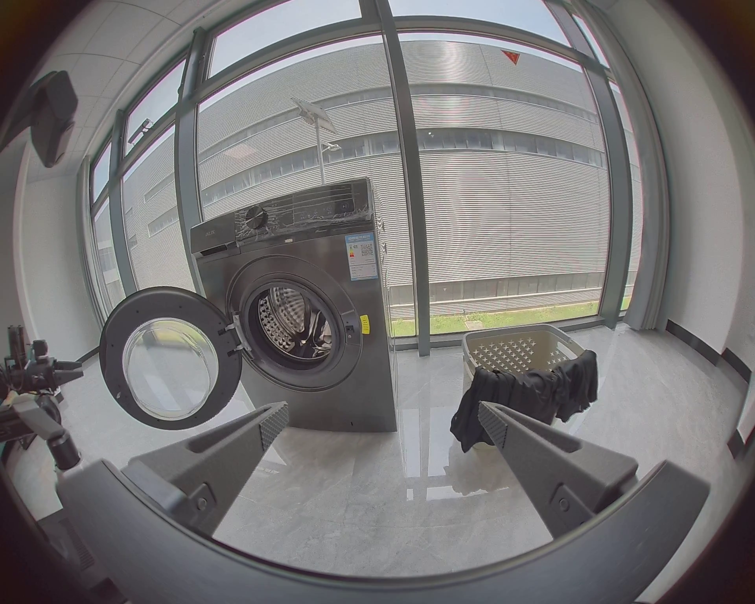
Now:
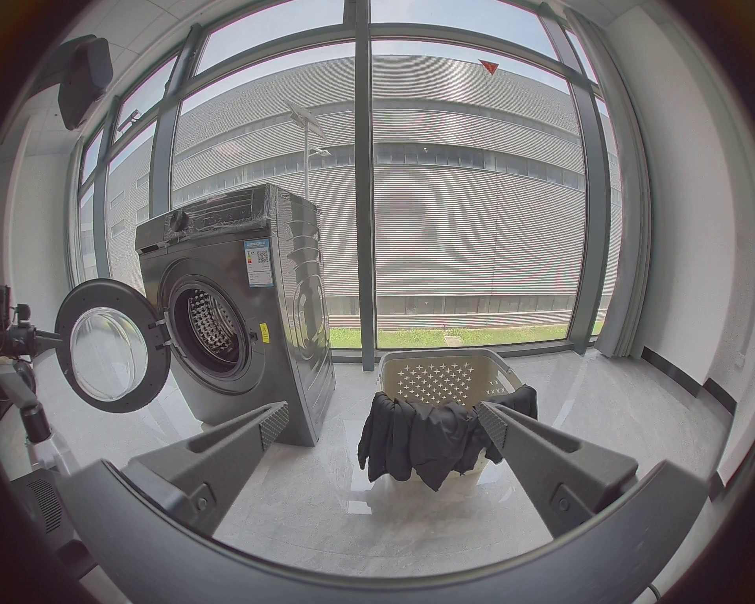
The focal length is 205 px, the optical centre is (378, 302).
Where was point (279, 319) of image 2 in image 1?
[382, 310]
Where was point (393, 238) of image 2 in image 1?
[441, 227]
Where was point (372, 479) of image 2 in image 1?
[466, 449]
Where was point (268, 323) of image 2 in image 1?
[370, 314]
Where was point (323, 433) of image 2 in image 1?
[401, 417]
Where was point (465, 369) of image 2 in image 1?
[529, 343]
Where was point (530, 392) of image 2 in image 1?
[592, 355]
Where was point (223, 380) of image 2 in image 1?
[305, 378]
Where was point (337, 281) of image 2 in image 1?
[390, 272]
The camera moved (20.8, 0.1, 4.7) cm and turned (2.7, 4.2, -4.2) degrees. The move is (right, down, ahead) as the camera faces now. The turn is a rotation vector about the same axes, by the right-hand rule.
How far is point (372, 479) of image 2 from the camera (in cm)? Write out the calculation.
In image 1: (466, 449)
Lens distortion: too large to triangulate
Depth by eye: about 44.2 cm
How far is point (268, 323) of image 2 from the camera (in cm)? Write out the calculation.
In image 1: (370, 314)
Lens distortion: too large to triangulate
Depth by eye: about 46.8 cm
